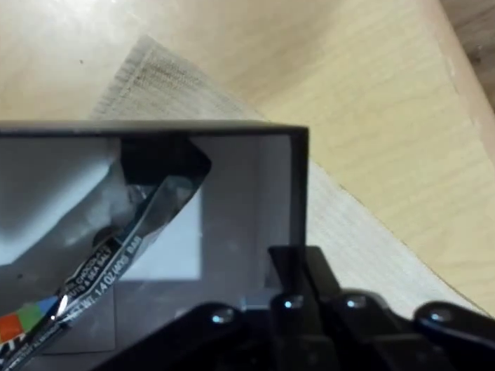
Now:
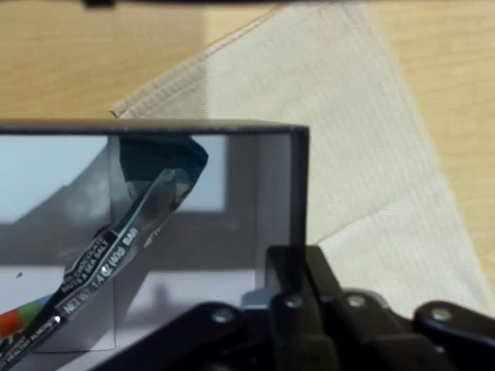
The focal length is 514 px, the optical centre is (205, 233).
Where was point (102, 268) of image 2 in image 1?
moved
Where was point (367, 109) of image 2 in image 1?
hidden
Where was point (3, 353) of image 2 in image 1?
moved
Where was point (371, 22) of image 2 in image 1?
[195, 73]
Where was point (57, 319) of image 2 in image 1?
moved
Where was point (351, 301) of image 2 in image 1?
on the gripper
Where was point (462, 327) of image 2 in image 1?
on the gripper
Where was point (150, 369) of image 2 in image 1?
on the gripper
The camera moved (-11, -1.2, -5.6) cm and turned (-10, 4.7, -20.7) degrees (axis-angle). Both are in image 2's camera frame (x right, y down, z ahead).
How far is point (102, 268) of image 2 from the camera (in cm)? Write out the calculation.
Match in image 1: it moved, so can't triangulate
Depth by eye ≈ 20.5 cm
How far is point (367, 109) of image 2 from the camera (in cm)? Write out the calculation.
Match in image 1: hidden, so can't triangulate
Depth by eye ≈ 41.0 cm
